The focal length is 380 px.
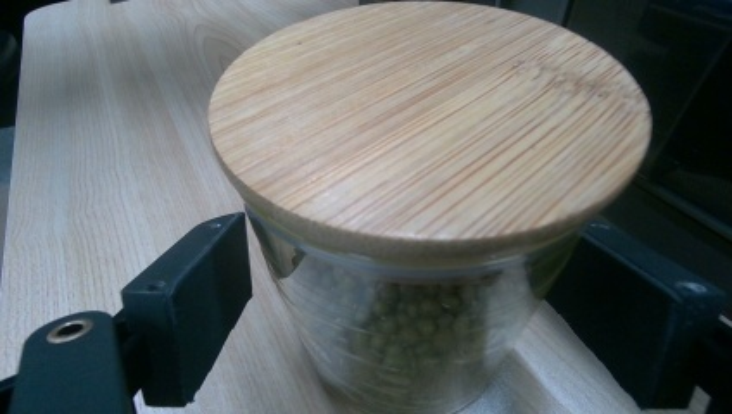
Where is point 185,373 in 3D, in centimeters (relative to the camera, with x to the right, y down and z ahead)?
(-3.3, 3.0, 6.8)

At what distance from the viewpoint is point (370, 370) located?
9.5 cm

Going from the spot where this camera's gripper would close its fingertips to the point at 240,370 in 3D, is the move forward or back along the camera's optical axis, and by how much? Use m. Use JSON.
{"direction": "forward", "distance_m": 0.034}

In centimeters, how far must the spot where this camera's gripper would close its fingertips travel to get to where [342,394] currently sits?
5.6

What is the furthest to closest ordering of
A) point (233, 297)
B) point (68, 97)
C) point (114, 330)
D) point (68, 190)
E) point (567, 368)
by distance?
1. point (68, 97)
2. point (68, 190)
3. point (567, 368)
4. point (233, 297)
5. point (114, 330)

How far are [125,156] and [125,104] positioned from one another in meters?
0.063

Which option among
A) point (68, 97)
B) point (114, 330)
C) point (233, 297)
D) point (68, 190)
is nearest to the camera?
point (114, 330)

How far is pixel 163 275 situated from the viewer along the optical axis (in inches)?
2.64

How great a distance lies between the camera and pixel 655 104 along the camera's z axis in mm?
112

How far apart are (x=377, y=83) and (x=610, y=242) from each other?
0.058 metres

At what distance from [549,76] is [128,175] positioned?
0.730 feet

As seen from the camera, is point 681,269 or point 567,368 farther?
point 567,368

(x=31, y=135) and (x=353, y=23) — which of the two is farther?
(x=31, y=135)

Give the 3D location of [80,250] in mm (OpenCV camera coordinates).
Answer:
(-138, 21, 181)

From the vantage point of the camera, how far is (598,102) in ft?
0.241

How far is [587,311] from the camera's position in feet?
0.260

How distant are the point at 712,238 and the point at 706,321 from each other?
0.096 meters

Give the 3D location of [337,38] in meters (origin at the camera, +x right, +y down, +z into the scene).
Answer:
(-0.007, -0.044, 0.098)

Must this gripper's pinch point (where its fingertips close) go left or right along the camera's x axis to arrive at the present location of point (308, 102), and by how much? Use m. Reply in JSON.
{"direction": "left", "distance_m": 0.021}

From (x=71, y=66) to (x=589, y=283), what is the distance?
0.395 m

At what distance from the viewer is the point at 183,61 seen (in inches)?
12.14

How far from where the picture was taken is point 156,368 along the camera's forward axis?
0.067 metres

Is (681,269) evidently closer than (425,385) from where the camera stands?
Yes

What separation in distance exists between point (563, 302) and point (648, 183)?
0.279 ft

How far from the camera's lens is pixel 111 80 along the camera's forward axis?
0.952ft

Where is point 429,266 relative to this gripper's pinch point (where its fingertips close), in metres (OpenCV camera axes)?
(0.001, 0.001, -0.055)

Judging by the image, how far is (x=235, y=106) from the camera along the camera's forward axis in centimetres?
7.8
